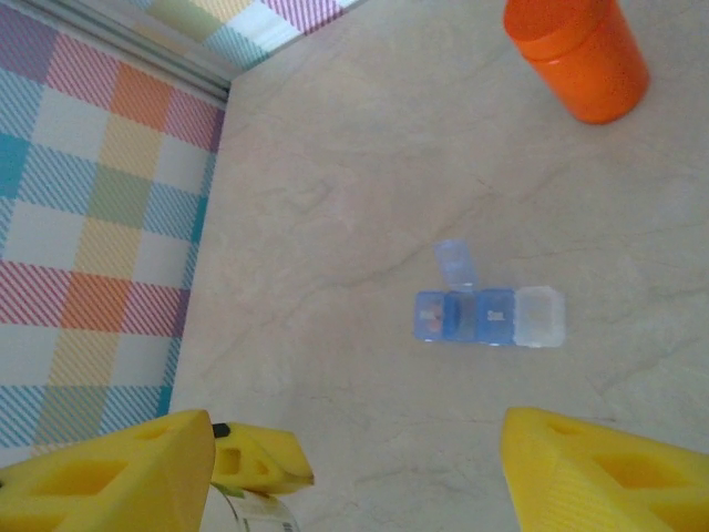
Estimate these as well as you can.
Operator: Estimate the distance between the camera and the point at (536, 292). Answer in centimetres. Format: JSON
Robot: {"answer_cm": 29}
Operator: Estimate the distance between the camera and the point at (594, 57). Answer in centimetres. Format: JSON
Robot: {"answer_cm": 24}
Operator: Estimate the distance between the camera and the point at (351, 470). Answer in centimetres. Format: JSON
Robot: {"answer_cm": 41}
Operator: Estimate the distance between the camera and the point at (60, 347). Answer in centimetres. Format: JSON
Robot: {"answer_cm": 66}
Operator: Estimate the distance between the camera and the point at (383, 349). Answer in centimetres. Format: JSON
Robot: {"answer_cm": 41}
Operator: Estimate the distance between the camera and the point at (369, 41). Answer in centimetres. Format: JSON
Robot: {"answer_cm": 51}
